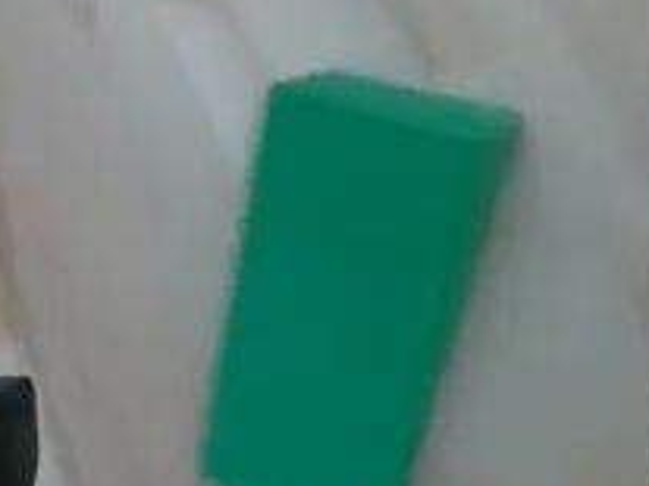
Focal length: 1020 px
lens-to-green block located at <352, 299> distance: 13.6 cm.
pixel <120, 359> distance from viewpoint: 15.9 cm.
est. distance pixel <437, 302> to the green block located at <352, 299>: 1.1 cm.
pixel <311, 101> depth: 13.3 cm.
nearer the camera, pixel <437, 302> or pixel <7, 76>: Pixel <437, 302>.
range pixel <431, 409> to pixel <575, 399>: 2.0 cm.
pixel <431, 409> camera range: 14.4 cm.
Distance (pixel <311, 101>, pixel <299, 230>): 1.7 cm.
